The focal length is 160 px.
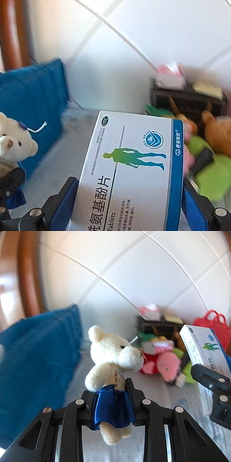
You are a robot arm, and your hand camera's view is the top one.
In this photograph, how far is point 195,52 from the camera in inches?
20.85

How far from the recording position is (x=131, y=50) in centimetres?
62.0

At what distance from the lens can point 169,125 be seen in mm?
119

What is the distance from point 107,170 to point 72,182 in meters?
0.025

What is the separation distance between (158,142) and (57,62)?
0.513 meters

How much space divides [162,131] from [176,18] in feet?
1.850

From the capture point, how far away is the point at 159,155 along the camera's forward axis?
0.107 m

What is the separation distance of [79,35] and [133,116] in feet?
2.190

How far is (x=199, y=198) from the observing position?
7.6 cm

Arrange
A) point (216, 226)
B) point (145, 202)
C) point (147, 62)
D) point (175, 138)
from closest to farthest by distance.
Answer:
1. point (216, 226)
2. point (145, 202)
3. point (175, 138)
4. point (147, 62)

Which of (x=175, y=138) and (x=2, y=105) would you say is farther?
(x=2, y=105)

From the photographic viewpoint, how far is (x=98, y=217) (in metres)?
0.086

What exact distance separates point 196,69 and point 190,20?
7.72 inches

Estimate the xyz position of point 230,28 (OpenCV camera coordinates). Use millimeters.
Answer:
(408, -344, 424)

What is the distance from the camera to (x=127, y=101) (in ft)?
2.435

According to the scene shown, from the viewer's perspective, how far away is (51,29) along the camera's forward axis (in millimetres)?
681

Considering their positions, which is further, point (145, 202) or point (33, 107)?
point (33, 107)

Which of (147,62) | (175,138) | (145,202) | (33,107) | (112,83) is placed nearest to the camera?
(145,202)

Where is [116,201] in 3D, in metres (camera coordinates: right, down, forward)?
(0.000, 0.054, 0.092)

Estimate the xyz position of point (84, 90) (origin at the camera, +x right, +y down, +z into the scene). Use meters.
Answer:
(-0.155, -0.125, 0.796)

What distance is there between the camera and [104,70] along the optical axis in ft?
2.315

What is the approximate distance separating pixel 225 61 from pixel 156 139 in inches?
23.14

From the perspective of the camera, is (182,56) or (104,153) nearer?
(104,153)
